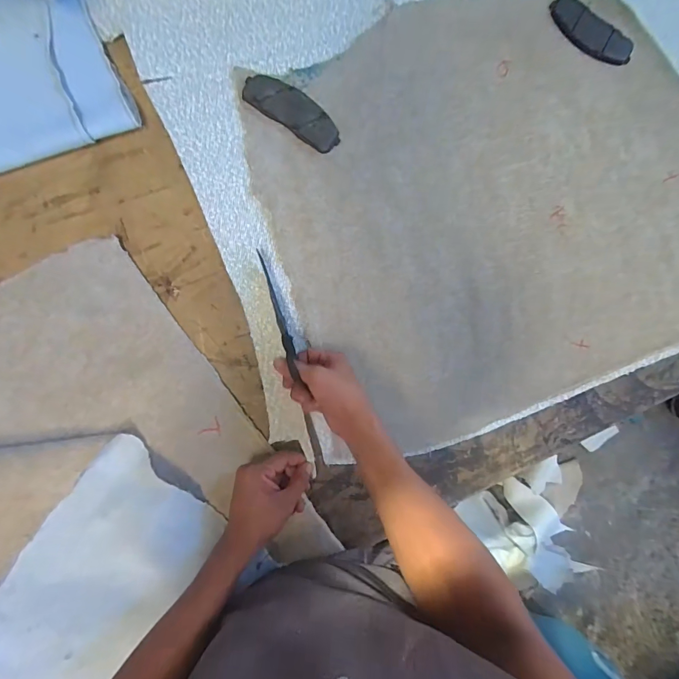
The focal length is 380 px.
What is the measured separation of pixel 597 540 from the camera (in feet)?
5.040

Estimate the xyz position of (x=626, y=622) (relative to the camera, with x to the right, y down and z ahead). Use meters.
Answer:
(1.172, 1.155, 1.527)

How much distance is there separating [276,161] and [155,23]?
0.248 m

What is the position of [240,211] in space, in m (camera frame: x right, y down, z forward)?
(-0.139, -0.181, 0.535)

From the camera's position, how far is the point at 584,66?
0.601 m

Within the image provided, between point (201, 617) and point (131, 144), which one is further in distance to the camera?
point (131, 144)

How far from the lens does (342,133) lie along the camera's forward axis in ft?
1.797

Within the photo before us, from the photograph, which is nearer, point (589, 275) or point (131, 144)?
point (131, 144)

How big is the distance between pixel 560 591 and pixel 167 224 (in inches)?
73.49

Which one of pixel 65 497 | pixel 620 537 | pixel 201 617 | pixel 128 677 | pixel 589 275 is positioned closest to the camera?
pixel 128 677

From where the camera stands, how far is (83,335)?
508 mm

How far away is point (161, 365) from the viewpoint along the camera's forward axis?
0.510m

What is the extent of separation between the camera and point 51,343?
1.659ft

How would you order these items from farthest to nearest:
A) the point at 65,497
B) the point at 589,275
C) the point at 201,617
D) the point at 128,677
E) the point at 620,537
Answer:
the point at 620,537, the point at 589,275, the point at 65,497, the point at 201,617, the point at 128,677

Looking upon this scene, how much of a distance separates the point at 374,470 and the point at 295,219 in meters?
0.353

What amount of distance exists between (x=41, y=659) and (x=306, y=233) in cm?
63.3

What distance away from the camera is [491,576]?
33.4 centimetres

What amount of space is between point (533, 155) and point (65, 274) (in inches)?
27.27

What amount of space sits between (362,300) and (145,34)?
1.553ft

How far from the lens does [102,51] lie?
520 mm

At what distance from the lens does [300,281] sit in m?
0.530

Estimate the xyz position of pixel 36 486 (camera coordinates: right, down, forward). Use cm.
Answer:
(-37.8, 18.3, 48.4)

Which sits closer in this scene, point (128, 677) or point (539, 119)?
point (128, 677)
